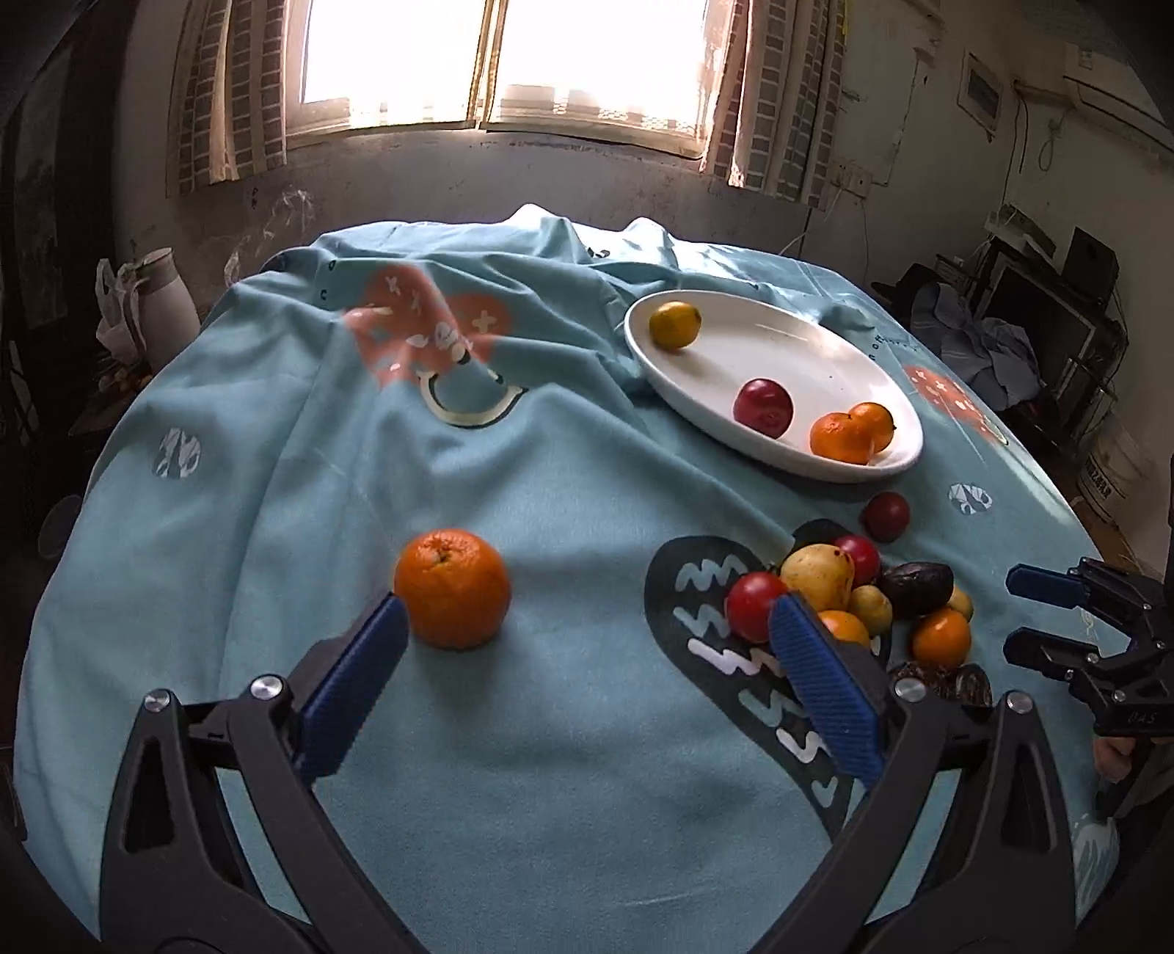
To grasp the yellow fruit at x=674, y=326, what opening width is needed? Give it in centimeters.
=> The yellow fruit at x=674, y=326: about 4.1 centimeters.
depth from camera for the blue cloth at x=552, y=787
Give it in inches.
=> The camera is 5.1 inches from the blue cloth at x=552, y=787.
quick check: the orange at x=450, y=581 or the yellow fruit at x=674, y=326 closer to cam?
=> The orange is the nearer one.
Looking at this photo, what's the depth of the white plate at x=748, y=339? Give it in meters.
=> The white plate at x=748, y=339 sits about 0.399 meters away.
